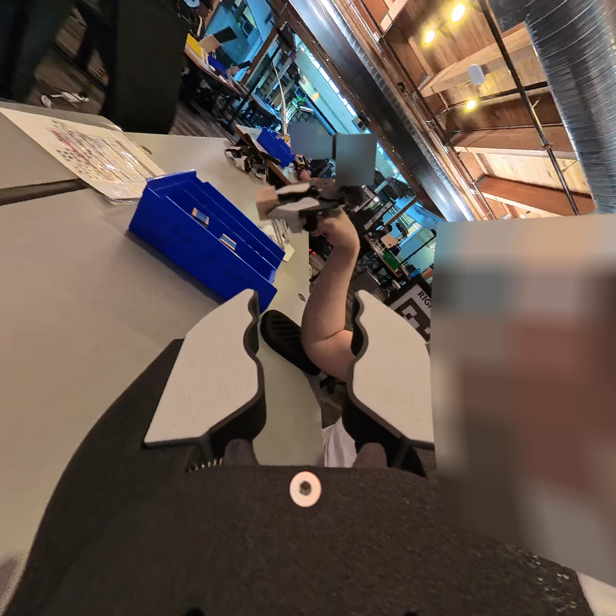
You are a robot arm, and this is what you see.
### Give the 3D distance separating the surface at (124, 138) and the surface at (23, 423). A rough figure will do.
It comes to 72 cm.

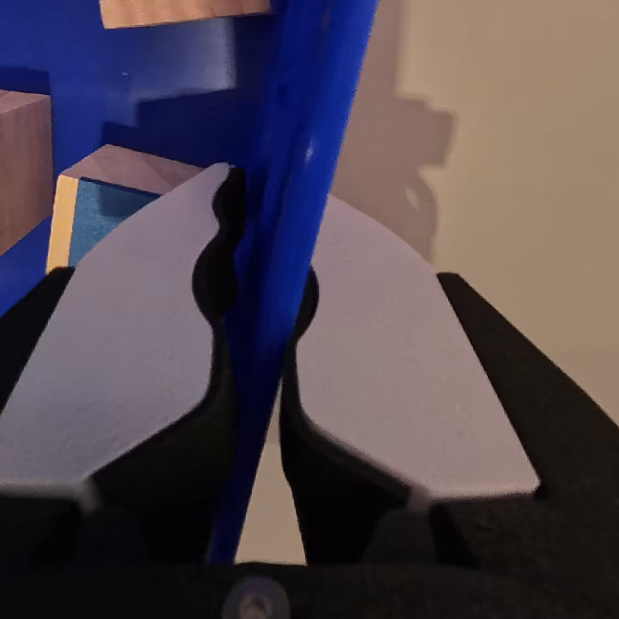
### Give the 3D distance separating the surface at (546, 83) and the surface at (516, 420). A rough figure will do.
It comes to 13 cm.

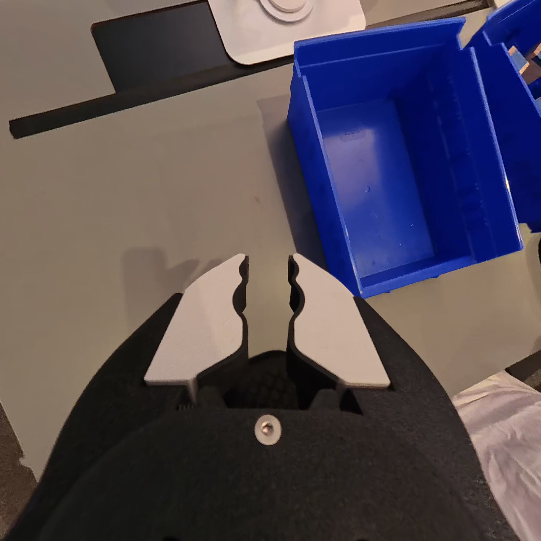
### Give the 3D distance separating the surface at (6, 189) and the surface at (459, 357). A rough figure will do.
It comes to 69 cm.

